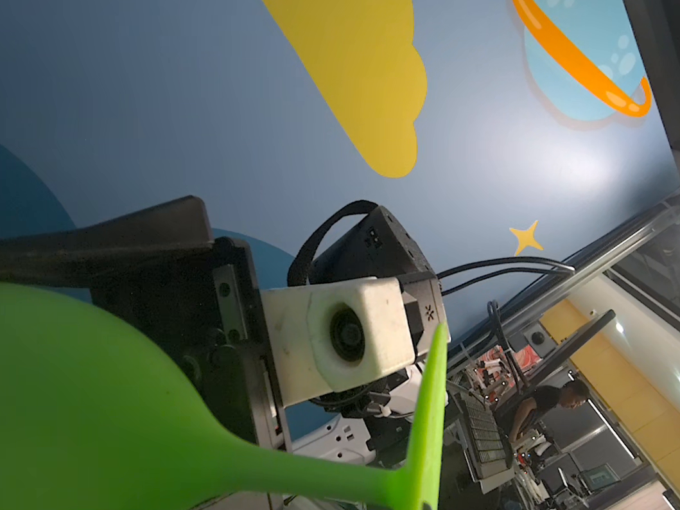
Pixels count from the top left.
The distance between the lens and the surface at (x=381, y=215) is 26.2 cm.
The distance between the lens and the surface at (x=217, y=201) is 70.4 cm.
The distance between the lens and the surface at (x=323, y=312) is 18.6 cm.
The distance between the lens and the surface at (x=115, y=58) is 63.0 cm.
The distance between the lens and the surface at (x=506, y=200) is 71.8 cm.
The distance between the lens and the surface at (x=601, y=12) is 61.7 cm.
